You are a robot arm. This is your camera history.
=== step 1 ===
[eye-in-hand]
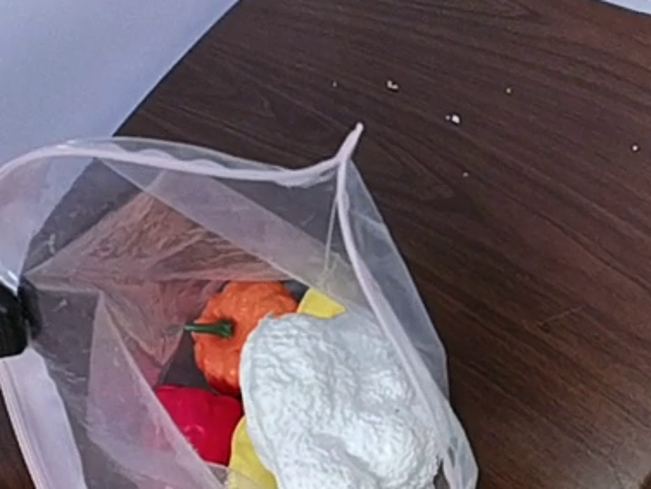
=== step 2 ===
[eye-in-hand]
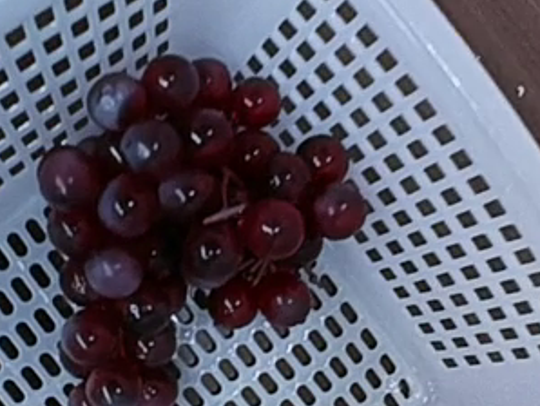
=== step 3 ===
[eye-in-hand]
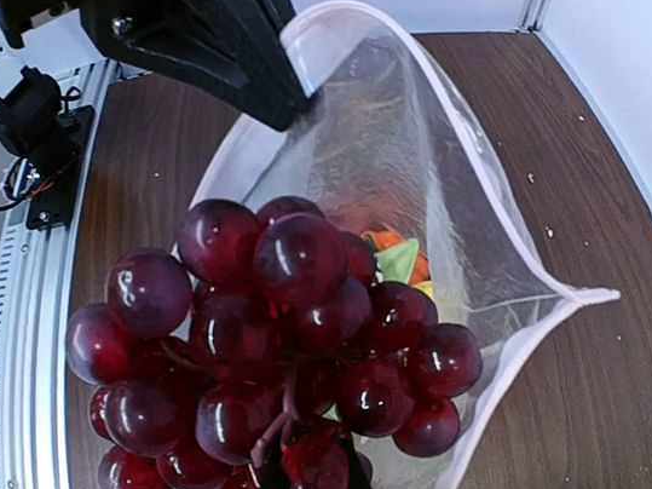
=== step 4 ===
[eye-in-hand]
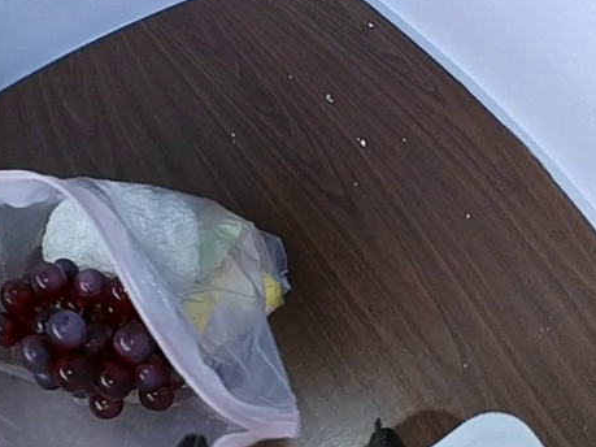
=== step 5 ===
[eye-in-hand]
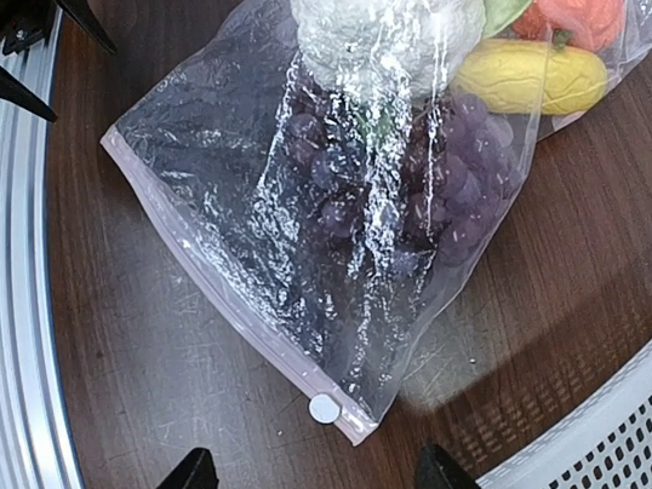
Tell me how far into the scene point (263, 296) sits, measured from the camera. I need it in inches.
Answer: approx. 8.1 inches
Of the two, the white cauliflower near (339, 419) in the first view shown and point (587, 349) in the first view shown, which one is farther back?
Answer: point (587, 349) in the first view shown
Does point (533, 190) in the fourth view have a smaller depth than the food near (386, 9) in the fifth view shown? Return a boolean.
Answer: false
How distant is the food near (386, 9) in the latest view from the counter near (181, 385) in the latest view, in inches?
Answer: approx. 9.5 inches
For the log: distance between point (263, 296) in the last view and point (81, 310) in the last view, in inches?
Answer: approx. 5.8 inches
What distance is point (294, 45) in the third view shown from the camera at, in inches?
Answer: approx. 3.5 inches
